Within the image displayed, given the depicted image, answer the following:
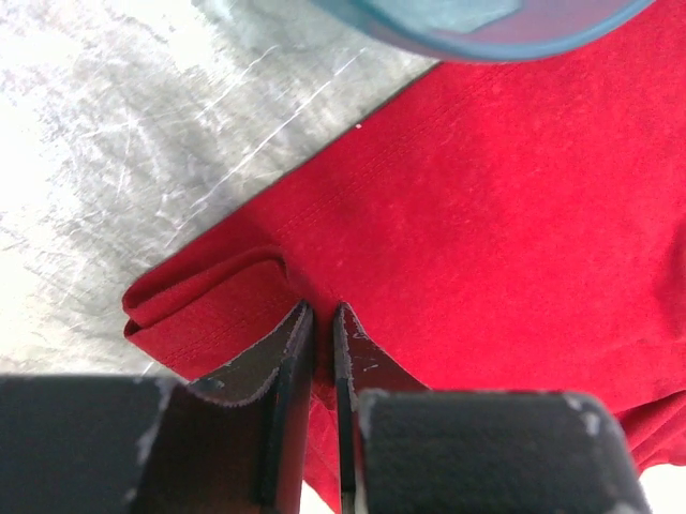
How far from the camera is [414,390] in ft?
0.258

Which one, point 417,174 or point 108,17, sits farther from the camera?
point 417,174

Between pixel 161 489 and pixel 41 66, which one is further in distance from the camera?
pixel 41 66

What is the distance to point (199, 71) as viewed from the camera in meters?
0.141

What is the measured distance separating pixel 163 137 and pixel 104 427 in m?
0.134

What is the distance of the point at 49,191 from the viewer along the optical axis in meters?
0.137

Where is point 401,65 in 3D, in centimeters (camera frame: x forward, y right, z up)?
(17.0, 2.4, 7.9)

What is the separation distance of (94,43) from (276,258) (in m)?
0.094

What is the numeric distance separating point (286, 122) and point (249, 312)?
0.249 feet

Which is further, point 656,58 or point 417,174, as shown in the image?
point 656,58

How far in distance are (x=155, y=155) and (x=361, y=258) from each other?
3.91 inches

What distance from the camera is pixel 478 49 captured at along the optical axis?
8.7 cm

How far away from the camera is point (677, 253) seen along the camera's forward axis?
0.310 m

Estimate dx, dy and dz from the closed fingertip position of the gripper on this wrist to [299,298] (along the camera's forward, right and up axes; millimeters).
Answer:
(25, -11, 2)

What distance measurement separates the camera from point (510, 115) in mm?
202

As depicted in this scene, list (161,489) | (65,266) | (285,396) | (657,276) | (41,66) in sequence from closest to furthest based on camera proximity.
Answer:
(161,489) < (285,396) < (41,66) < (65,266) < (657,276)

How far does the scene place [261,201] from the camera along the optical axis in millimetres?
168

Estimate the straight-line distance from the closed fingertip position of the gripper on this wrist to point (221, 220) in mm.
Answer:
56

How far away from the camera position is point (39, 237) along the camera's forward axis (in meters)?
0.141

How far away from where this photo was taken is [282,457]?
0.085 metres

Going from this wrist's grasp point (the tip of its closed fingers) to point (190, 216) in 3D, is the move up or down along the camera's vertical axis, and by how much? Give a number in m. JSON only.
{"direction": "up", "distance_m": 0.034}

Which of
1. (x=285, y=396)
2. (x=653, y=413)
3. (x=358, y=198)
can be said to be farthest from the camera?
(x=653, y=413)

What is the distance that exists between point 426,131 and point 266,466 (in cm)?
15.7

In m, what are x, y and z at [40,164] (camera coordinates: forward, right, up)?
(0.133, -0.097, 0.031)

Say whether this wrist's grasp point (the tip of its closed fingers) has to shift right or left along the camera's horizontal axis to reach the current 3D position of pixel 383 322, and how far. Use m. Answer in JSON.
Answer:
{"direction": "right", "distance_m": 0.028}

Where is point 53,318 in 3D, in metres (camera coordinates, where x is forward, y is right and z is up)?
(0.154, -0.107, -0.022)

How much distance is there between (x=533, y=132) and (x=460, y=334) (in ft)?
0.398
